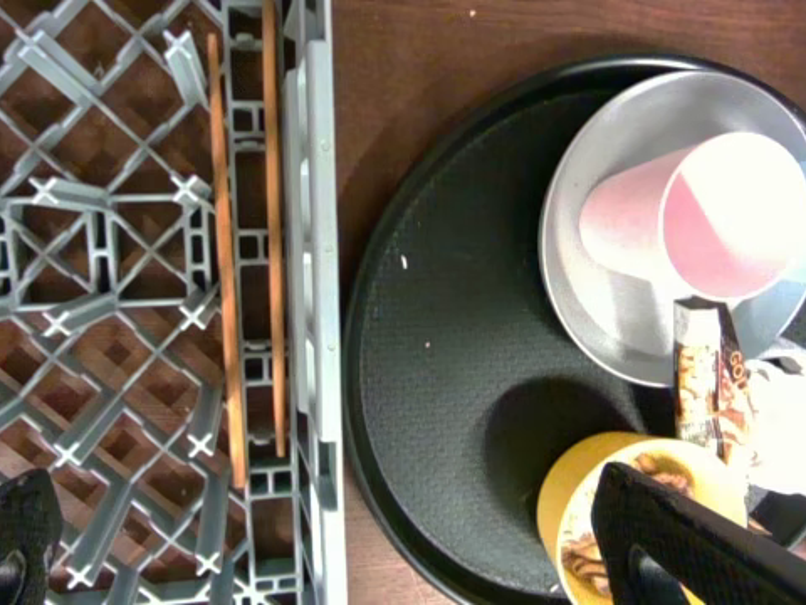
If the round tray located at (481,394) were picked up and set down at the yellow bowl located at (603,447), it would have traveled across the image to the right.
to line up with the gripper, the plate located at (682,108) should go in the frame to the left.
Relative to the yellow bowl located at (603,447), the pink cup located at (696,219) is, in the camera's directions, 0.013 meters to the right, 0.129 meters up and 0.065 meters back.
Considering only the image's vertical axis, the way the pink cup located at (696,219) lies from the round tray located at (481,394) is up.
